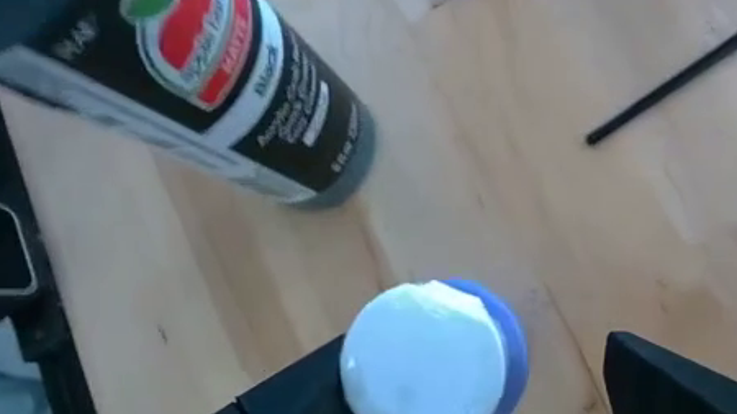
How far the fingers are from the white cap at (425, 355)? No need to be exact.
0.03 meters
